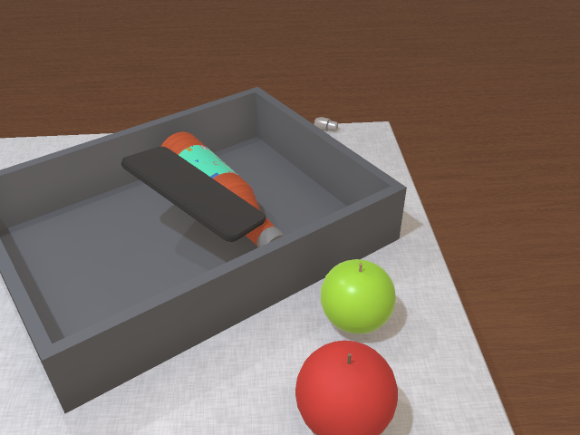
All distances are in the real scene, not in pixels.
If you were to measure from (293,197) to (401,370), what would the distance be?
283 mm

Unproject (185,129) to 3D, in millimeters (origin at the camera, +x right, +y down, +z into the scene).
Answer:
(-140, -118, 787)

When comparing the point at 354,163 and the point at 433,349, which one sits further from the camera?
the point at 354,163

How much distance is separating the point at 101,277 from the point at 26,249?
109 mm

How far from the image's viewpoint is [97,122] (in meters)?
2.40

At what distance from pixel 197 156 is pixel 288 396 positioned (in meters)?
0.32

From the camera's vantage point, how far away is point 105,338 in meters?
0.50

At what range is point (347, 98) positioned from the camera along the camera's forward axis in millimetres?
2548

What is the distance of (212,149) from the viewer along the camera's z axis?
32.78 inches

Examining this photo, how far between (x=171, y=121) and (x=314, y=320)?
0.34 metres

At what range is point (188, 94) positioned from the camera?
2.59 metres

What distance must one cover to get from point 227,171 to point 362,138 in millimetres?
257

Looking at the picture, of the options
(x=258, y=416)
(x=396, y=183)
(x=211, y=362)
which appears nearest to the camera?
(x=258, y=416)

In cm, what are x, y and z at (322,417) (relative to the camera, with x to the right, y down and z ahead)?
(2.5, 15.3, 45.2)

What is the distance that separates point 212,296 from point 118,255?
17.5 cm

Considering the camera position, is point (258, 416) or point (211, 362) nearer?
point (258, 416)

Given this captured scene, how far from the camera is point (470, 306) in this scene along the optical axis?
161.0 cm

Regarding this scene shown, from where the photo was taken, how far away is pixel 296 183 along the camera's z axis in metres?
0.78

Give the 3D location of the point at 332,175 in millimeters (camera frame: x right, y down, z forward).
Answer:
(53, -53, 740)

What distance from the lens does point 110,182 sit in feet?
2.50

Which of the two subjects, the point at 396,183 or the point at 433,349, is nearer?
the point at 433,349

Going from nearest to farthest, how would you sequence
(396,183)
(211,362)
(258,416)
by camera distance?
(258,416) → (211,362) → (396,183)

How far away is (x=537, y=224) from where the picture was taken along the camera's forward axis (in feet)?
6.17
